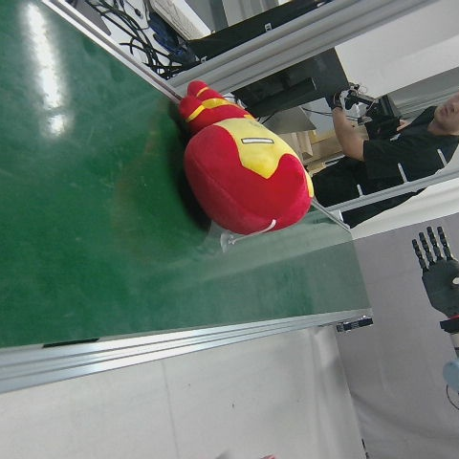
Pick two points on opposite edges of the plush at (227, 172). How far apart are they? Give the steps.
Actual size ~ 10.2 cm
Endpoints: (202, 205), (264, 127)
Size in the image = sqrt((264 - 202)**2 + (205 - 127)**2) = 100 px
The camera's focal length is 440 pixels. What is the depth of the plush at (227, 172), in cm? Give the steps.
Distance = focal length * actual size / size in the image = 440 * 10.2 / 100 = 44.9 cm
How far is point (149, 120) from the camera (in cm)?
42.3
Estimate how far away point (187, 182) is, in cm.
46.0
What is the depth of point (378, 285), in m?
1.685
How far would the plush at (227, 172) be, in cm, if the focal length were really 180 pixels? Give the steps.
Distance = focal length * actual size / size in the image = 180 * 10.2 / 100 = 18.4 cm
